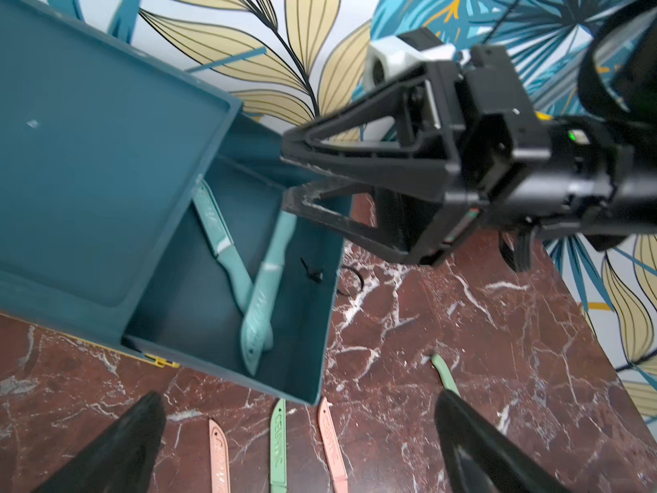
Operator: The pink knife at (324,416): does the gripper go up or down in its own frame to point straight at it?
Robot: Down.
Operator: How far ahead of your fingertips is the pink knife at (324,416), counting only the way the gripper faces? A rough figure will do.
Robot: 16 centimeters.
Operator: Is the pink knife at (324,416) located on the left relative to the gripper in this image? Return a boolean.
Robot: False
